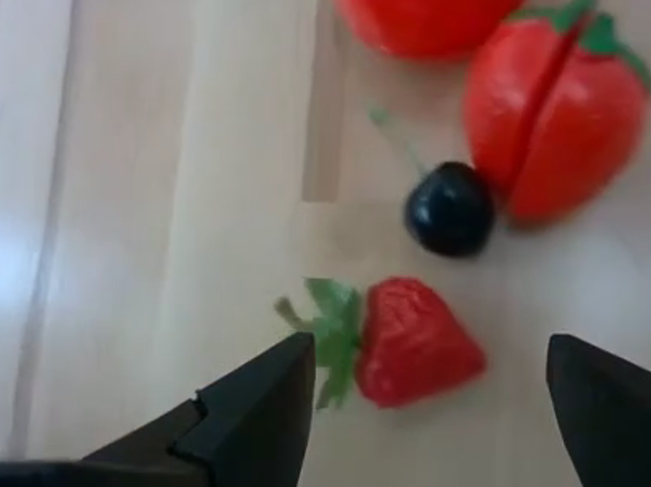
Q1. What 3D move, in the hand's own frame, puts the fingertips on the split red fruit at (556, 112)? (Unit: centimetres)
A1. It's 2.6 cm to the right, 4.8 cm up and 1.7 cm forward in the gripper's frame.

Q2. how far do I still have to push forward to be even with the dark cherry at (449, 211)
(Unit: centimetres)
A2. Around 3.0 cm to go.

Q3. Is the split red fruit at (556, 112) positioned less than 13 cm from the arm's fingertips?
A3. yes

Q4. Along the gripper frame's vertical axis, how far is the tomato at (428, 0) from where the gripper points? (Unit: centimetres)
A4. In the gripper's own frame, the vertical correction needed to align with the tomato at (428, 0) is 7.2 cm up.

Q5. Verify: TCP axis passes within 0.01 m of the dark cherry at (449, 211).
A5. no

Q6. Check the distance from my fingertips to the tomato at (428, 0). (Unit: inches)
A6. That's about 3.3 in.

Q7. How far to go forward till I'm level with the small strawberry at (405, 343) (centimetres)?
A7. About 1.3 cm, forward only.

